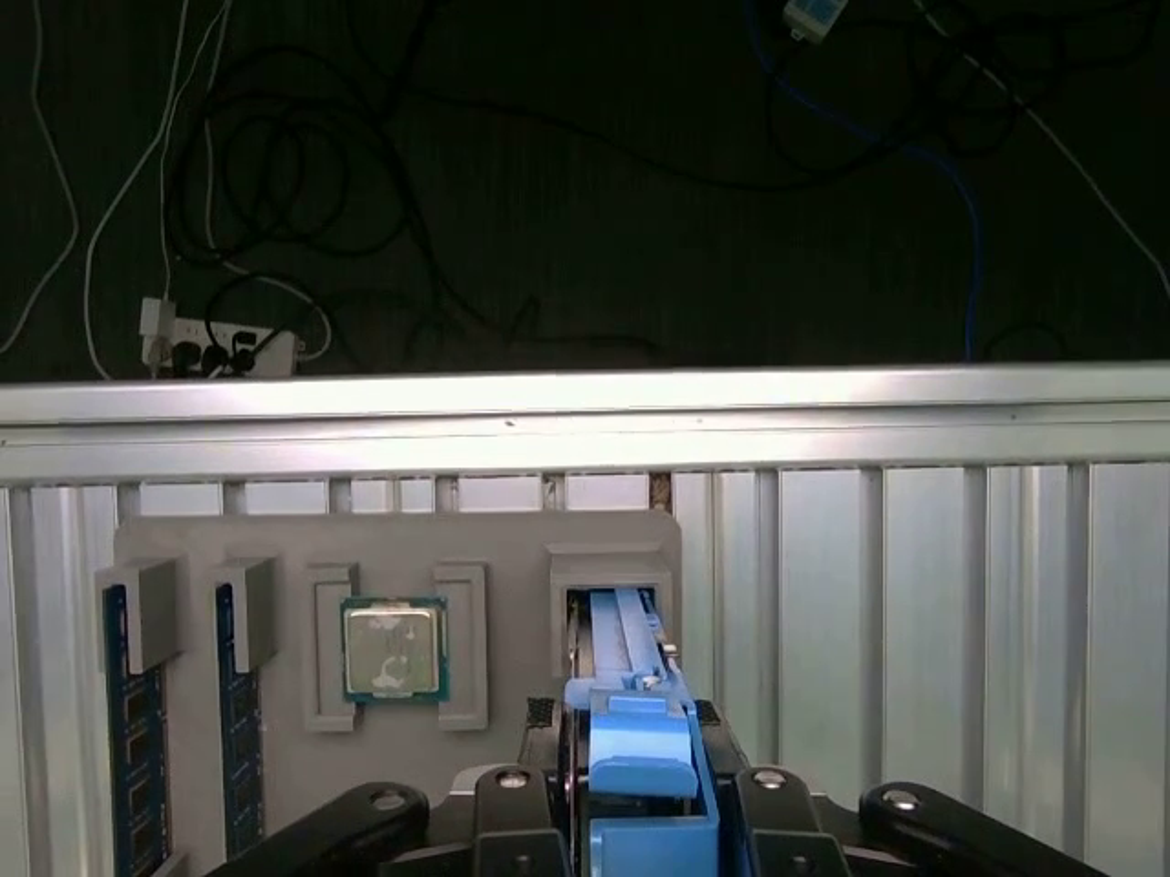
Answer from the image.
How wide is the processor chip from the gripper's point of view?
(A) 3.5cm
(B) 7.4cm

A

distance camera the processor chip
(A) 101.7cm
(B) 204.3cm
(C) 25.2cm
(D) 50.6cm

C

